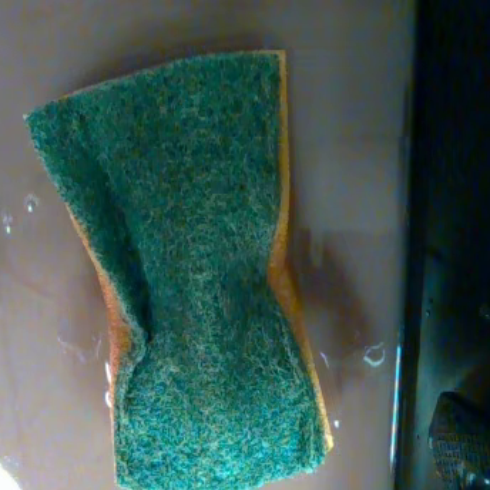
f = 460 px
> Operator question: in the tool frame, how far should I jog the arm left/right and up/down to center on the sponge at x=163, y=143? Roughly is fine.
Go 1 centimeter to the left and 5 centimeters up.
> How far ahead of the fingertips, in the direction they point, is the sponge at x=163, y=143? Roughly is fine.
2 centimeters ahead.
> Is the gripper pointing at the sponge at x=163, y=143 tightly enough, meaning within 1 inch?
Nope
